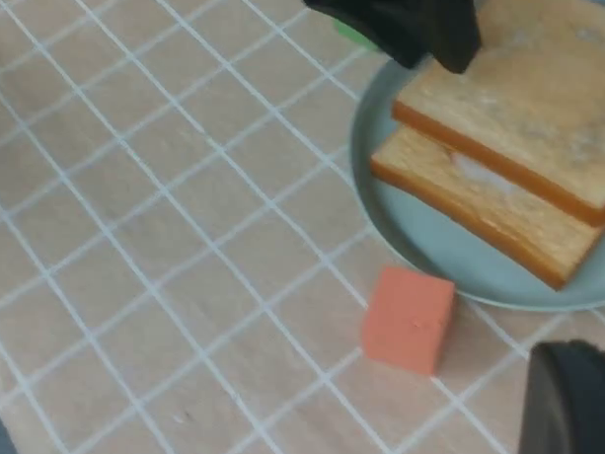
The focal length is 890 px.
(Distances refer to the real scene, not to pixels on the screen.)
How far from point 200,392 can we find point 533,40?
9.77 inches

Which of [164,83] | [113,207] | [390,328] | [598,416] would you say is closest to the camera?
[598,416]

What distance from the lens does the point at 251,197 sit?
49.6 cm

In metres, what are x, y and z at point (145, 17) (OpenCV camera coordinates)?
(-0.102, -0.136, 0.573)

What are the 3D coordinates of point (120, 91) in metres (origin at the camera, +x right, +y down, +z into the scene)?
(-0.112, -0.084, 0.544)

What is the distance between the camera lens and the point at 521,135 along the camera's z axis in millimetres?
440

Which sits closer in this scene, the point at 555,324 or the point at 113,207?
the point at 555,324

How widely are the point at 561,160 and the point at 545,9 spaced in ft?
0.323

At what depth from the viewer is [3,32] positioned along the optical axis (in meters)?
0.580

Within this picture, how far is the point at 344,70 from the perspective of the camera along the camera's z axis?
0.534 m

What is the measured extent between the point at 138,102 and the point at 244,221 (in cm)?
11.2

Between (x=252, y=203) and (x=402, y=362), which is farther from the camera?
(x=252, y=203)

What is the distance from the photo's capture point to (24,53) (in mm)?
569

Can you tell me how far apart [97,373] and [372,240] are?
6.23 inches

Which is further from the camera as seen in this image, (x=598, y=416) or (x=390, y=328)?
(x=390, y=328)

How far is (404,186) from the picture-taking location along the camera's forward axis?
0.482m

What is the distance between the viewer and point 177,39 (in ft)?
1.840

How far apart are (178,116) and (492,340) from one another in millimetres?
223

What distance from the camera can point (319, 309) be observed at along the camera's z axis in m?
0.459

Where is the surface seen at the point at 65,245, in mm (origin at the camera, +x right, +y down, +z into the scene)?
(-132, 10, 493)

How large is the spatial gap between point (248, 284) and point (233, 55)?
0.159 m

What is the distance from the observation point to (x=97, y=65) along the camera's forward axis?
55.6cm

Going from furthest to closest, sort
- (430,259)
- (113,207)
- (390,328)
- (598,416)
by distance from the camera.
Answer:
(113,207) → (430,259) → (390,328) → (598,416)
